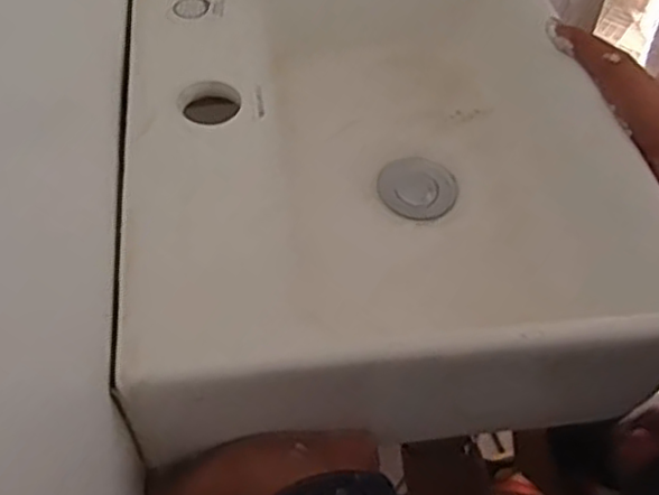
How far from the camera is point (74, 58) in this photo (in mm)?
461

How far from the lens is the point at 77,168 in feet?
1.558

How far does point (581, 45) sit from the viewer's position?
0.481 meters

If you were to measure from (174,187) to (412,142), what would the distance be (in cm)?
21.0

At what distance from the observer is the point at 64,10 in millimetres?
453

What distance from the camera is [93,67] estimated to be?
0.466 meters

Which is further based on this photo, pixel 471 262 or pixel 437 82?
pixel 437 82

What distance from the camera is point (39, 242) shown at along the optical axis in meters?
0.472

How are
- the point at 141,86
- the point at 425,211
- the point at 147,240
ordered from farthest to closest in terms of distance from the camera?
the point at 425,211, the point at 141,86, the point at 147,240

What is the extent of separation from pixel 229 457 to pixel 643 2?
1786 mm

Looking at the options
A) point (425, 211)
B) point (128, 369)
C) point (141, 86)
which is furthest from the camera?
point (425, 211)

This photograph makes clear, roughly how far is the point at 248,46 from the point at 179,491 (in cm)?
26.3

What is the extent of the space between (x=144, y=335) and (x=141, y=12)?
25.3 cm

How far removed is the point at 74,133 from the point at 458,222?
0.252 metres

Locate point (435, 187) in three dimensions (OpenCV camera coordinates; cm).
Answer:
(7.3, -4.3, 53.2)

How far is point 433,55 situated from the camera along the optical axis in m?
0.565

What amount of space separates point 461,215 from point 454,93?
0.105 metres

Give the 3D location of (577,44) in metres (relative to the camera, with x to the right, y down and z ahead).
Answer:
(0.159, -0.131, 0.482)

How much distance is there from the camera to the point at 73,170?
1.557 feet

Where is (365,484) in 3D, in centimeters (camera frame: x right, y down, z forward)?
(1.7, 11.1, 38.2)

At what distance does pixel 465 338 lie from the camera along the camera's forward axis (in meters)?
0.363

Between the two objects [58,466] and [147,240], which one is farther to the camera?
[58,466]

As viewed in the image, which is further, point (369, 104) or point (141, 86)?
point (369, 104)
